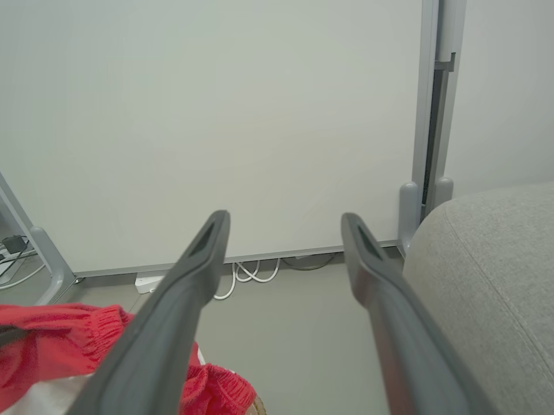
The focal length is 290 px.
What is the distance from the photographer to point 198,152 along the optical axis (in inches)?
24.42

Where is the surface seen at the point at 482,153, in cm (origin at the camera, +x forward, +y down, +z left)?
(58.8, -11.8, -44.7)

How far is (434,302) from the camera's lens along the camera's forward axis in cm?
31.6

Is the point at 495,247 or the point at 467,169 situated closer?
the point at 495,247

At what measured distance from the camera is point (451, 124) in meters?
0.563

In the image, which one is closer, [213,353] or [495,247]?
[495,247]

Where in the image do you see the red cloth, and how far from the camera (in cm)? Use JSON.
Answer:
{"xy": [53, 339], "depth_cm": 15.8}

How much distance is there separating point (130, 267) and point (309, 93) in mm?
665

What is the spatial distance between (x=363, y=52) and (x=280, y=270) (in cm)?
57.5

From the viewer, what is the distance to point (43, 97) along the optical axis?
57.8 centimetres

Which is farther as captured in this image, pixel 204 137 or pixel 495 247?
pixel 204 137

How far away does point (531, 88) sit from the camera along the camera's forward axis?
511mm

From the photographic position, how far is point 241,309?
0.708 m

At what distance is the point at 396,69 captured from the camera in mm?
515

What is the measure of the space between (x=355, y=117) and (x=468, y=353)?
0.449 metres

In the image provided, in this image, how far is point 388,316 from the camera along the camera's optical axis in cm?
6.6

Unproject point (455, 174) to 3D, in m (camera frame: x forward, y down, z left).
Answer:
(0.619, -0.074, -0.404)

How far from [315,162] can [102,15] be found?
1.583 ft

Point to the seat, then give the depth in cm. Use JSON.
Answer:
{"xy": [544, 259], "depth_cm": 23.9}
